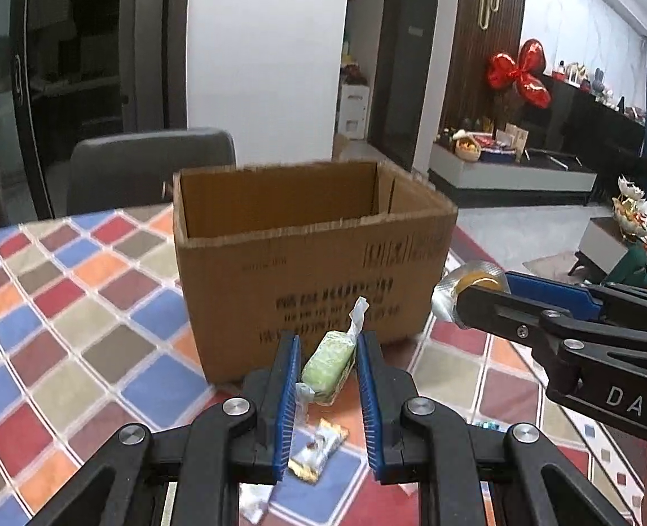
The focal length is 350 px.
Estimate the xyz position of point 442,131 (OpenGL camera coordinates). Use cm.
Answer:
(86.8, 95.7, -230.0)

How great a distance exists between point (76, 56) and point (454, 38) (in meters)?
3.31

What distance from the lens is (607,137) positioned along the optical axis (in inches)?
99.38

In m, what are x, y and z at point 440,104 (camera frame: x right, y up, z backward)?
(0.849, 1.151, -2.236)

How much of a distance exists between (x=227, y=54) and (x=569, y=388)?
4.296 ft

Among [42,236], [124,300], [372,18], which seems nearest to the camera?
[124,300]

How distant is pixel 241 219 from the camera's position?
363 millimetres

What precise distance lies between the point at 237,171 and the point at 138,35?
1274 millimetres

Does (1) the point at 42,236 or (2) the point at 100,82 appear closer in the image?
(1) the point at 42,236

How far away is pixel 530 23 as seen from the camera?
1876 millimetres

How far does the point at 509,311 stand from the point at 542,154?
315.3 centimetres

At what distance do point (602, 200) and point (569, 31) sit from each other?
1891mm

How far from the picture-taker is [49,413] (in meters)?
0.23

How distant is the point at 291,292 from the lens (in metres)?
0.26

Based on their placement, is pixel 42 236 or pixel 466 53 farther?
pixel 466 53

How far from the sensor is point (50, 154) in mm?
2413

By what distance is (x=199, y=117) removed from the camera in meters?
1.15

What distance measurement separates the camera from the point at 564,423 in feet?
0.87

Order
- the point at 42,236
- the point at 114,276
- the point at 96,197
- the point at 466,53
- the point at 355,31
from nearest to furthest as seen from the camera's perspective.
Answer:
the point at 114,276, the point at 42,236, the point at 96,197, the point at 466,53, the point at 355,31

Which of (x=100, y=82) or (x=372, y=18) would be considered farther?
(x=372, y=18)

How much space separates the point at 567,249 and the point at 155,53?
266.4cm

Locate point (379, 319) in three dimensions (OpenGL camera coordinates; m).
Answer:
(0.052, -0.052, -0.314)

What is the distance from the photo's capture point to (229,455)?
0.06 m
